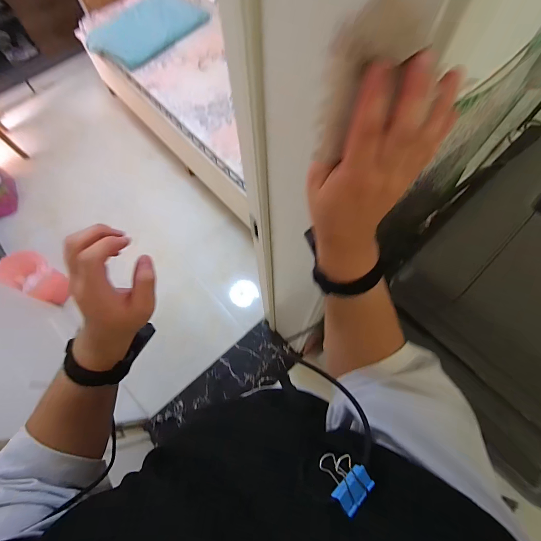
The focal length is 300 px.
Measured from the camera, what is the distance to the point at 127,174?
2.017 m

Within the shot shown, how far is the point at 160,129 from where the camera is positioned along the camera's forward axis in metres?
1.944

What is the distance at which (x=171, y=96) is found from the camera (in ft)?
5.561

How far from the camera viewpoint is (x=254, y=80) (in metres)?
0.365

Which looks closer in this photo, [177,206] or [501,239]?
[501,239]

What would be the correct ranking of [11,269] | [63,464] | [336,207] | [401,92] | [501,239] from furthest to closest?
[11,269]
[501,239]
[63,464]
[336,207]
[401,92]

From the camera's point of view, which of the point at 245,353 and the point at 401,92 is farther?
the point at 245,353

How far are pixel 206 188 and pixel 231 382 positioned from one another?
123.0 centimetres

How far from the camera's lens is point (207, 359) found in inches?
75.99

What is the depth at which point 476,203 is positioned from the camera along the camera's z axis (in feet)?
1.526

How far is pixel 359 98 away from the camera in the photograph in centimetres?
22.0

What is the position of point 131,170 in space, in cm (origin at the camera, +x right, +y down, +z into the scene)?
(-92.0, -66.2, 201.1)

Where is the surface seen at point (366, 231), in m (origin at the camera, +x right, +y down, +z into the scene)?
(0.091, -0.037, 0.287)

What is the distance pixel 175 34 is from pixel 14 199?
141.5cm

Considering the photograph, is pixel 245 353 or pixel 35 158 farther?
pixel 35 158

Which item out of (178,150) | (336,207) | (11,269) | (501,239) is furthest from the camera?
(178,150)

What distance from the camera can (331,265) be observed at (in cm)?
32.9

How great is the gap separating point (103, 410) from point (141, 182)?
1893 mm

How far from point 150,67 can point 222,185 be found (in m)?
0.781

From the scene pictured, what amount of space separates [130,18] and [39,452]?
2391 millimetres

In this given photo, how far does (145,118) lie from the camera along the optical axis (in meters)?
1.979

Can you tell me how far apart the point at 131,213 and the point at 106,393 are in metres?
1.822

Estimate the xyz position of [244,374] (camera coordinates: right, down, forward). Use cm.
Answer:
(-13.6, 54.5, 158.2)
